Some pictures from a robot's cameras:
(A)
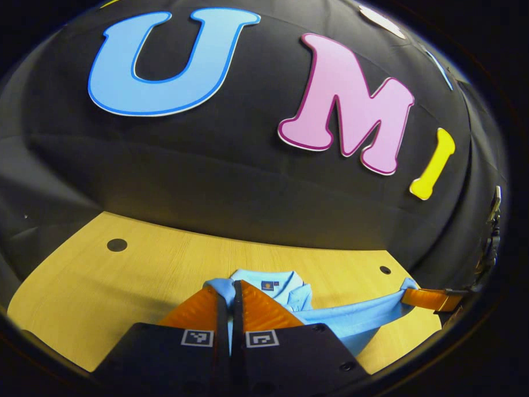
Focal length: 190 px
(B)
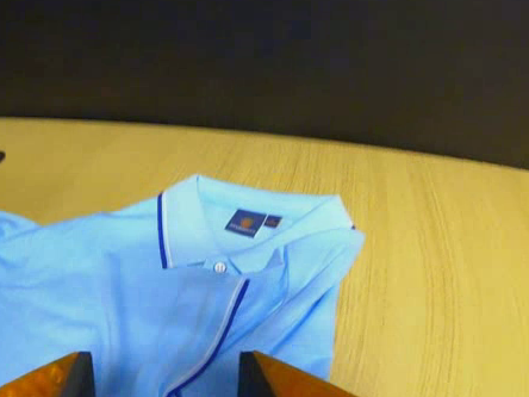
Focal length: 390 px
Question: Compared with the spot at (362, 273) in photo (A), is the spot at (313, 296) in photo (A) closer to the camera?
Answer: yes

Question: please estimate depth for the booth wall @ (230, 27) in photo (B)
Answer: roughly 33.2 centimeters

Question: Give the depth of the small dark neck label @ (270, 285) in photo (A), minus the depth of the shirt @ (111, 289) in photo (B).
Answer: 11.6 centimeters

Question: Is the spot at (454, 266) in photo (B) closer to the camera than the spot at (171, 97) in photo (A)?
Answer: no

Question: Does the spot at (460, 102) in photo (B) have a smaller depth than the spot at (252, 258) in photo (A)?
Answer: yes

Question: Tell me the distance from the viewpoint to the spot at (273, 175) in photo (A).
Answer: roughly 36.7 centimeters

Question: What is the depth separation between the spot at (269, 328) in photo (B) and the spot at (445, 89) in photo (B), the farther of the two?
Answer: roughly 11.0 centimeters

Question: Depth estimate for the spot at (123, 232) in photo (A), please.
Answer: roughly 37.2 centimeters

